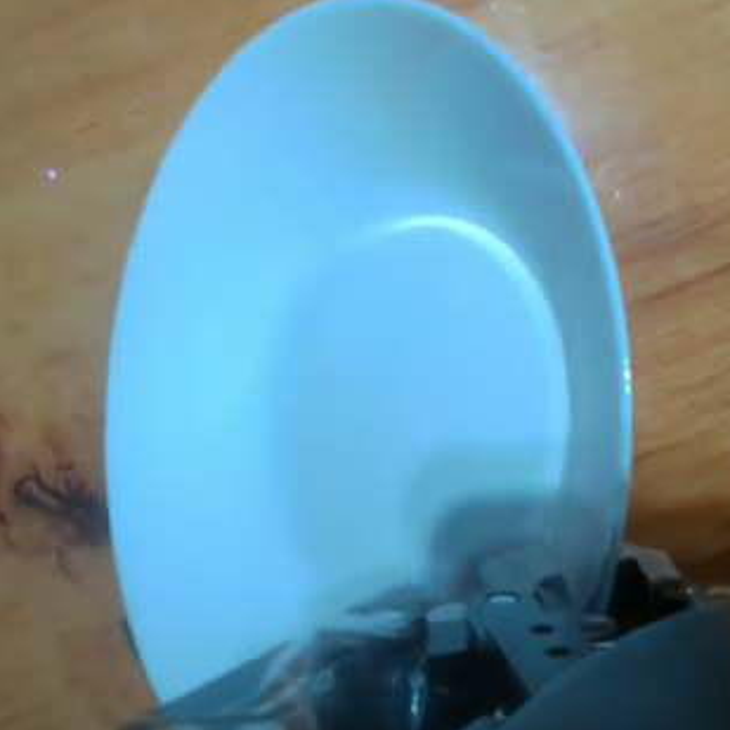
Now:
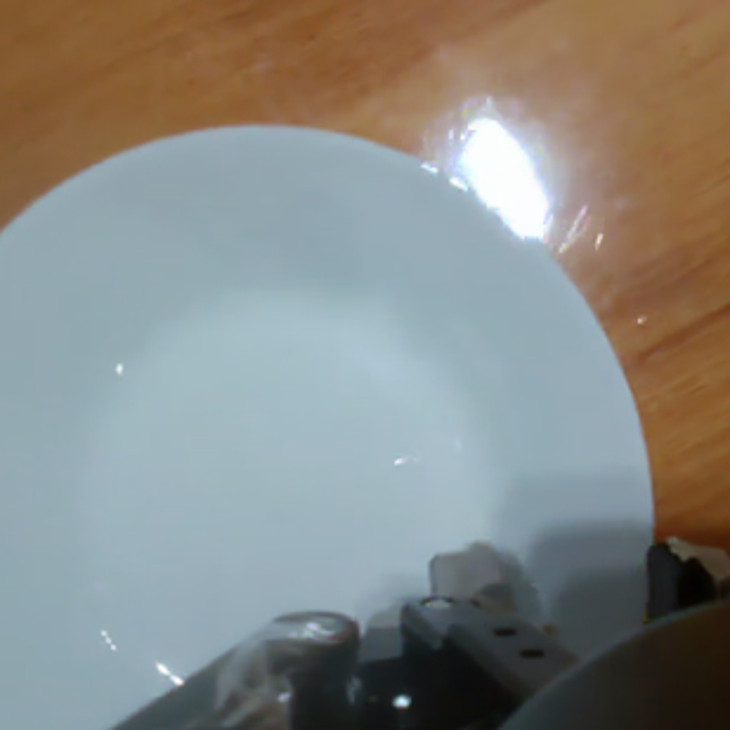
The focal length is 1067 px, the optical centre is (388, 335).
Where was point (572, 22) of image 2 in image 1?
out of view
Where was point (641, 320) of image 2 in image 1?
[647, 269]
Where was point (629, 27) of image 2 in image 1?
[670, 0]
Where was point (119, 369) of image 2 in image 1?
hidden
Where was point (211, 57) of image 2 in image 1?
out of view
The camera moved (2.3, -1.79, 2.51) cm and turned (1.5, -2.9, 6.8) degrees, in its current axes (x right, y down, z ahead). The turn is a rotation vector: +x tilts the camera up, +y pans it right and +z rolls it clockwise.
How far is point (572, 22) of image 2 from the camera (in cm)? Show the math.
Match in image 1: out of view, so can't triangulate
Depth by eye ≈ 30.5 cm
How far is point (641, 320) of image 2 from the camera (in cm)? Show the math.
Match in image 1: (647, 269)
Lens distortion: small
With the camera's turn undone = (647, 269) rotated by (-1.5, 2.9, -6.8) degrees = (696, 262)
Parallax in y = 262 − 320 = -58 px
Pixels from centre = 262 − 335 = -73 px
Depth = (focal length × move down − pixels from centre × move ahead) ÷ parallax = (1067 × (-1.79) − (-73) × 2.51) ÷ (-58) = (-1909.93 − (-183.23)) ÷ (-58) = -1726.7 ÷ (-58) = 29.8 cm
